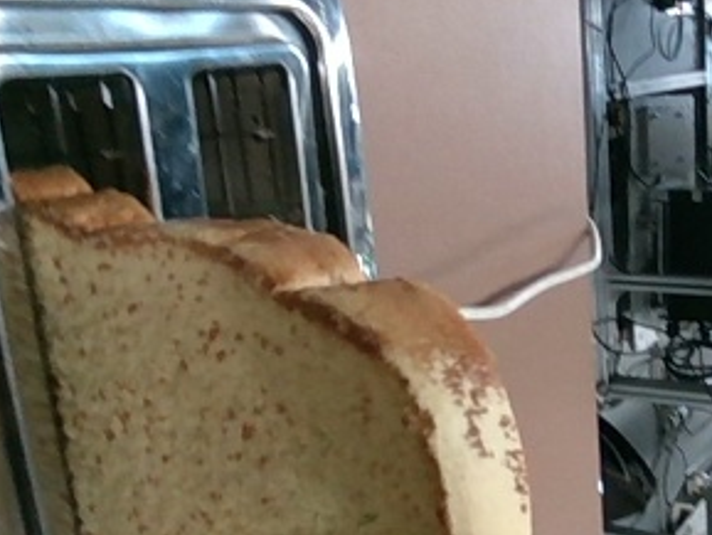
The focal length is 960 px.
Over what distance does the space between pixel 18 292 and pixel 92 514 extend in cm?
5.0

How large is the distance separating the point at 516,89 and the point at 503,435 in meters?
0.603

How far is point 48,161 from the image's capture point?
236mm

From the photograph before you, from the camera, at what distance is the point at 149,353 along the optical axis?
0.612 feet

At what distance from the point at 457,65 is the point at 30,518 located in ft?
1.637

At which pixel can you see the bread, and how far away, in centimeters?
(262, 474), 16.7 centimeters

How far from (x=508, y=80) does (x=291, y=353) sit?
0.585m

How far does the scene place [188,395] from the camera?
0.589 feet

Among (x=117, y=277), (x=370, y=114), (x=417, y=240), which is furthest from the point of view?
(x=417, y=240)

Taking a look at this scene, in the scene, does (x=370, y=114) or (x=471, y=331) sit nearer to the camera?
(x=471, y=331)

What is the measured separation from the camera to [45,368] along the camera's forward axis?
21.6 cm

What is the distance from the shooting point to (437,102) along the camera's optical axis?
638 millimetres

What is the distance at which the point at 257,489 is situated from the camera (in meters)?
0.169

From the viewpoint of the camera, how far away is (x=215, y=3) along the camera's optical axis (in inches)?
9.78

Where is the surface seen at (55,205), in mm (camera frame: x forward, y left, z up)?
(214, 63, 13)

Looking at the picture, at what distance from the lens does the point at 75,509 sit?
0.725ft

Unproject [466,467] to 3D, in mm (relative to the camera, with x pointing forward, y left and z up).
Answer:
(139, -16, -29)

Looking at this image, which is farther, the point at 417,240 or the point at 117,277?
the point at 417,240
